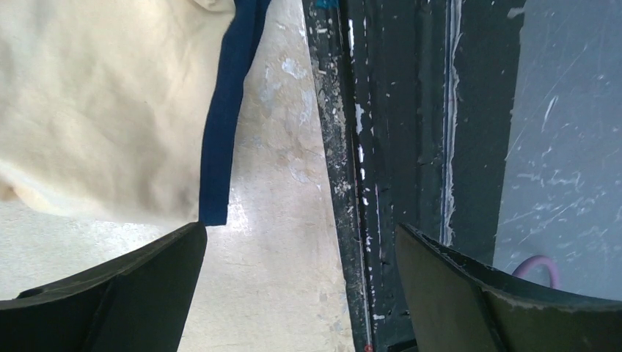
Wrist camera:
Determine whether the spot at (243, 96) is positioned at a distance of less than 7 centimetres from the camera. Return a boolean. false
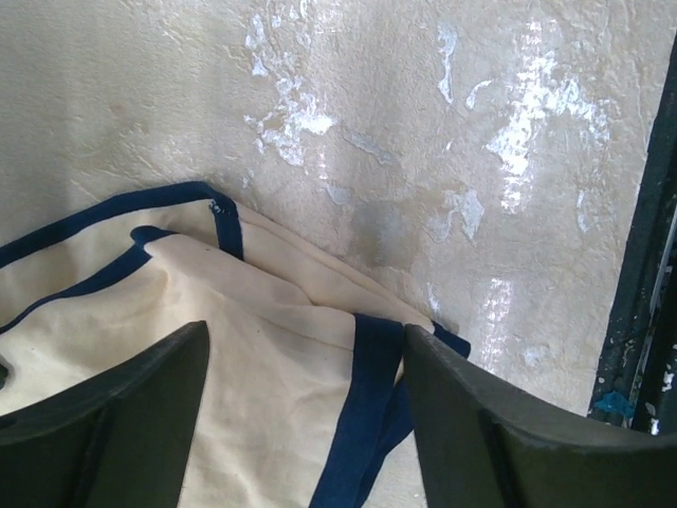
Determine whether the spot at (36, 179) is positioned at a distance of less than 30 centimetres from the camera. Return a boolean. true
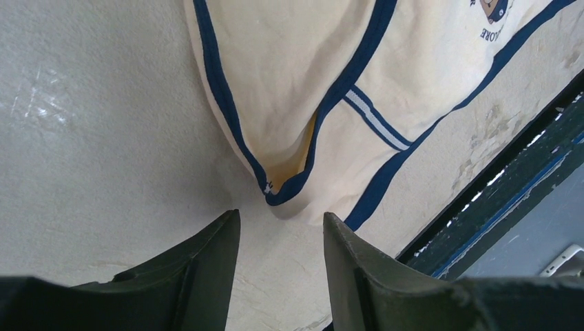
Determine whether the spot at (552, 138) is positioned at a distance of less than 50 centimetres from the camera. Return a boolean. true
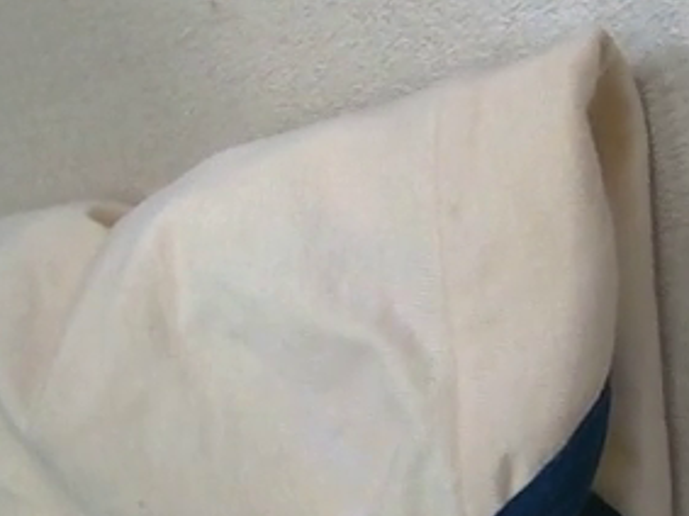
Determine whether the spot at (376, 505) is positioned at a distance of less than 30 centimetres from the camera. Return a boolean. true
